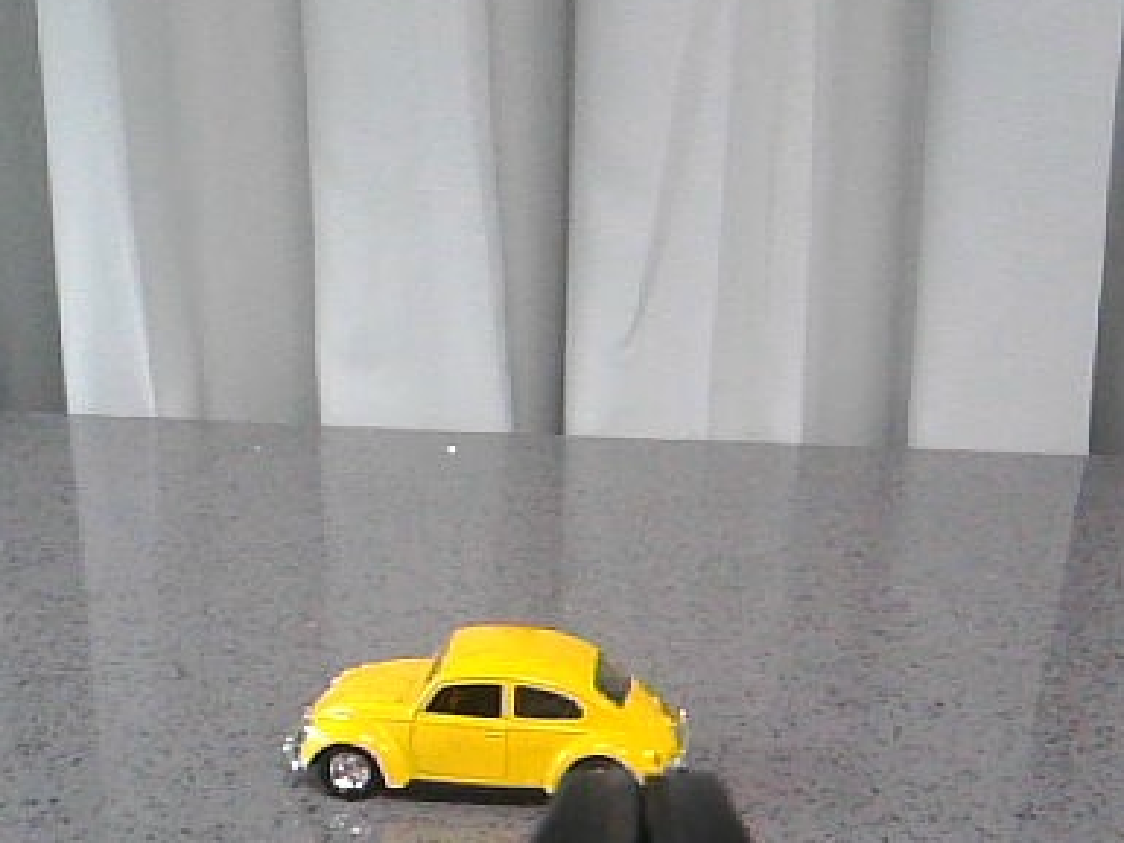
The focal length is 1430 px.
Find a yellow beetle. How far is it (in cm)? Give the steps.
Pixel: (515, 707)
Endpoints: (303, 715), (665, 704)
Apparent span = √((665 − 303)² + (715 − 704)²) = 362 px
Actual span ≈ 10.1 cm
Distance from the camera = focal length × actual span ÷ apparent span = 1430 × 10.1 ÷ 362 = 39.9 cm
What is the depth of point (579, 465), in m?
0.705
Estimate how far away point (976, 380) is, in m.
0.736
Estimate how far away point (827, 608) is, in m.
0.541
